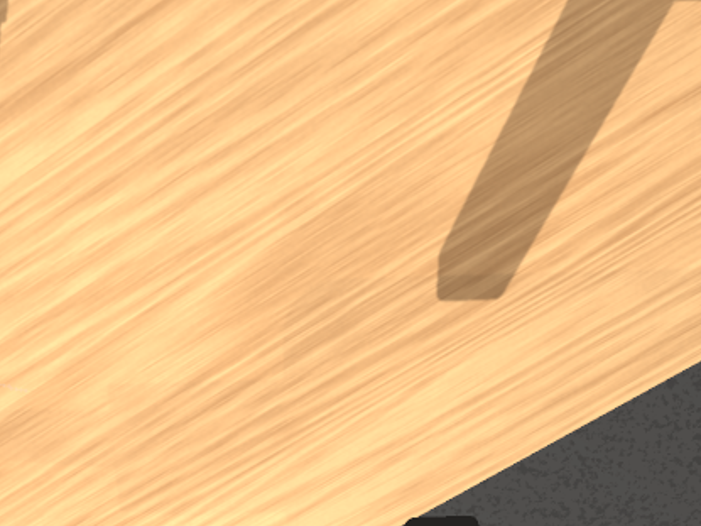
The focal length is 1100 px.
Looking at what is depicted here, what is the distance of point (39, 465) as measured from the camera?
0.177 metres

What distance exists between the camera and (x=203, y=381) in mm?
175

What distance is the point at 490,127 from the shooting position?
0.539 ft

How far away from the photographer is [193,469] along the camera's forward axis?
0.597ft

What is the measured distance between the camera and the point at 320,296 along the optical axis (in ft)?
0.563

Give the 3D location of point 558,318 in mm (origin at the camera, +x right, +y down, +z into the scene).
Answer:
(33, 9, 179)

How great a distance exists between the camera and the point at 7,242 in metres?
0.160

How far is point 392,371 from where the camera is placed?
0.179 m

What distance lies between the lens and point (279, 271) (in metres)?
0.169

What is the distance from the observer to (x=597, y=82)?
16.4 centimetres
